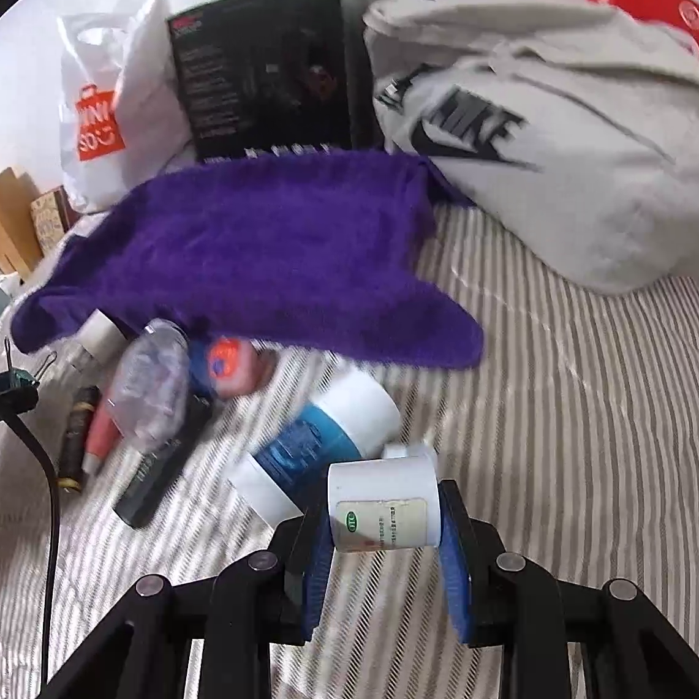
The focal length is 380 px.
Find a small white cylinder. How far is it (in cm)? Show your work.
Position in the image: (384, 503)
Edge pixels: (329, 508), (439, 499)
Size in pixels = √((439 − 329)² + (508 − 499)²) = 110 px
Actual size ≈ 3.1 cm
Depth = focal length × actual size ÷ size in pixels = 380 × 3.1 ÷ 110 = 10.7 cm
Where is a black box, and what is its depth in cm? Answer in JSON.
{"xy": [261, 83], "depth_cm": 28.8}
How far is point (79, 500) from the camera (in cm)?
16.6
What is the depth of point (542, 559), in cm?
14.7
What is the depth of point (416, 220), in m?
0.238
